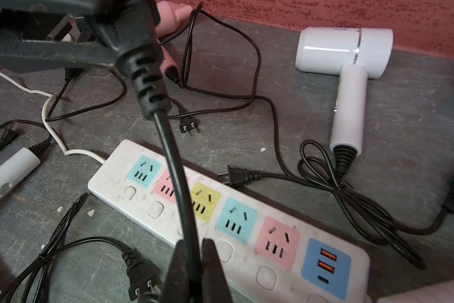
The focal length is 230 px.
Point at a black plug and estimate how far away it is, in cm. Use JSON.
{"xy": [143, 272], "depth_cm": 23.4}
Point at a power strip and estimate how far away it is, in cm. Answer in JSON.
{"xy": [300, 271], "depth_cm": 20.1}
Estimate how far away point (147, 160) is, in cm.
29.9
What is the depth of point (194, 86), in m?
0.421
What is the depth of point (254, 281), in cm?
20.2
